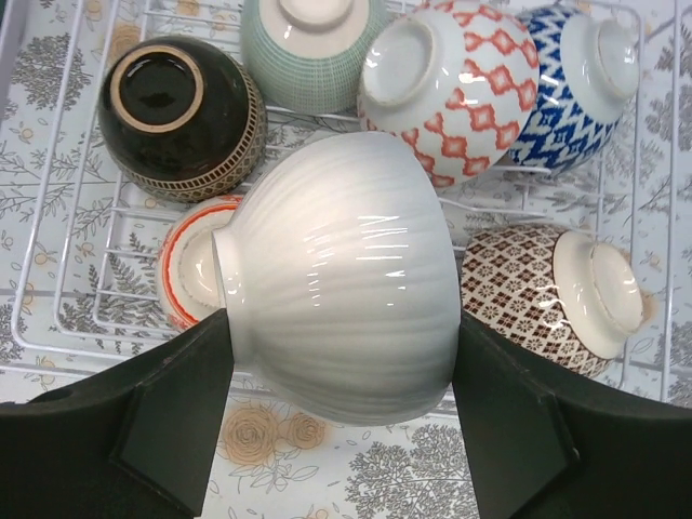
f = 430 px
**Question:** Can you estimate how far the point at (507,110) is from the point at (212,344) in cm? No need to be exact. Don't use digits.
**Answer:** Twenty centimetres.

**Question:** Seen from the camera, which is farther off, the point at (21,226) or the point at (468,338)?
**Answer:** The point at (21,226).

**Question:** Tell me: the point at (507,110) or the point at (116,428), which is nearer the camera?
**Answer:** The point at (116,428).

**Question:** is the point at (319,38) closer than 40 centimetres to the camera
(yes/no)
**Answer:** Yes.

